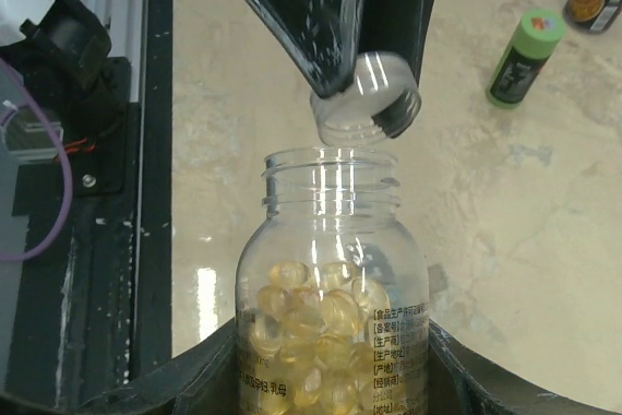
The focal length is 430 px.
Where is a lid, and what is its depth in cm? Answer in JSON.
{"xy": [379, 106], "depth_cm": 14.8}
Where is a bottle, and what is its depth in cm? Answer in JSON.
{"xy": [333, 284], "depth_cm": 9.4}
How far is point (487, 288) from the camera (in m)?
0.464
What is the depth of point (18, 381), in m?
0.397
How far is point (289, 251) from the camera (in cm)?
9.7
